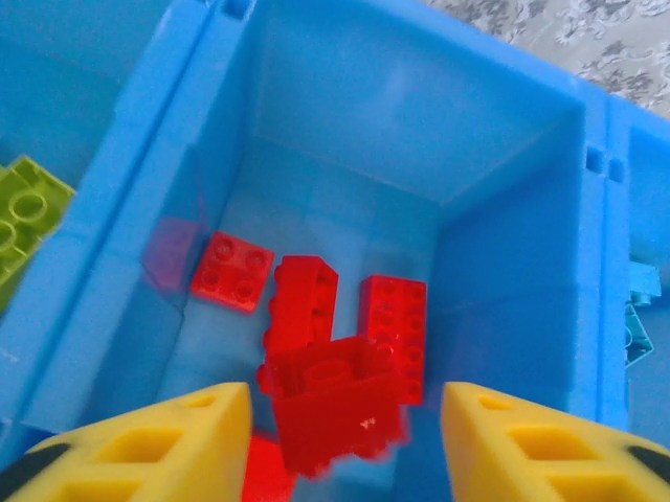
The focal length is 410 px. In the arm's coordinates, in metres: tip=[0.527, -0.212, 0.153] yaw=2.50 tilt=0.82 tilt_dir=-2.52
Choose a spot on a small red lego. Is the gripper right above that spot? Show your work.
Small red lego: at (268, 481)
Going straight down, the gripper lands at: (270, 395)
Error right in the image ≈ -0.003 m
Error up in the image ≈ -0.033 m
Image right, in the arm's axes = (cos(yaw), sin(yaw)) = (cos(2.50), sin(2.50)) = (-0.801, 0.598)
Image up, in the arm's axes = (-sin(yaw), cos(yaw)) = (-0.598, -0.801)
Move = error right × image right + error up × image up = -0.003 × (-0.801, 0.598) + (-0.033) × (-0.598, -0.801) = (0.022, 0.025) m
Target = tip + move = (0.527, -0.212) + (0.022, 0.025) = (0.549, -0.187) m
Length of the move = √(0.022² + 0.025²) = 0.033 m
Lined up (within 0.02 m)? 0.033 ≥ 0.02, so no
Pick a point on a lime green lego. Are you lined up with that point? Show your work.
Lime green lego: at (36, 198)
Going straight down, the gripper lands at: (270, 395)
Error right in the image ≈ -0.107 m
Error up in the image ≈ 0.078 m
Image right, in the arm's axes = (cos(yaw), sin(yaw)) = (cos(2.50), sin(2.50)) = (-0.801, 0.598)
Image up, in the arm's axes = (-sin(yaw), cos(yaw)) = (-0.598, -0.801)
Move = error right × image right + error up × image up = -0.107 × (-0.801, 0.598) + 0.078 × (-0.598, -0.801) = (0.039, -0.126) m
Target = tip + move = (0.527, -0.212) + (0.039, -0.126) = (0.566, -0.338) m
Length of the move = √(0.039² + (-0.126)²) = 0.132 m
Lined up (within 0.02 m)? 0.132 ≥ 0.02, so no
